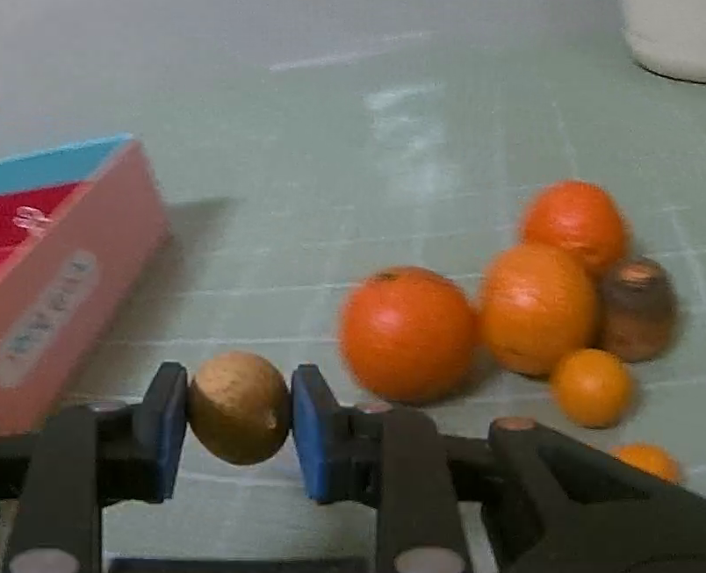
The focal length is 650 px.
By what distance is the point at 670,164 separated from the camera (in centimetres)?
28.0

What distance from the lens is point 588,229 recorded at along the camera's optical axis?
0.199 metres

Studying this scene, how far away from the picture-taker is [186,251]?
12.41 inches

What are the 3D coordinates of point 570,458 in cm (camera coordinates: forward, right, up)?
(8.4, 3.0, -2.3)

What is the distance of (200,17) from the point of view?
51.2cm

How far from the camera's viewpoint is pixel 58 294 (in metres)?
0.234

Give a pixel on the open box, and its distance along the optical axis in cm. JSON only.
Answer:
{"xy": [54, 323], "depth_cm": 23.1}

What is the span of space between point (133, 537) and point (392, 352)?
0.091 meters

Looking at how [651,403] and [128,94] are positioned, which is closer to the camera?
[651,403]

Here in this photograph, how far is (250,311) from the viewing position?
0.857 feet

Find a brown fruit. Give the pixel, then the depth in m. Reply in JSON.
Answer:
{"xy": [640, 310], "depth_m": 0.179}

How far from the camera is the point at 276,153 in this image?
1.304ft

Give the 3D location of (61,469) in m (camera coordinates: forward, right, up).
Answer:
(0.074, -0.035, -0.024)

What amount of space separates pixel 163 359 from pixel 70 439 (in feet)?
0.546

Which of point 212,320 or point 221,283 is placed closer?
point 212,320

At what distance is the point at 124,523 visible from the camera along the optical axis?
0.176 metres

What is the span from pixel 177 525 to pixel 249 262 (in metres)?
0.143

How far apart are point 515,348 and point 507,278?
20 mm

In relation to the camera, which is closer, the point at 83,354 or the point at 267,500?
the point at 267,500

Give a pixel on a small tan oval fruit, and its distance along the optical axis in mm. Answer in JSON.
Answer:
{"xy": [239, 417], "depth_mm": 123}
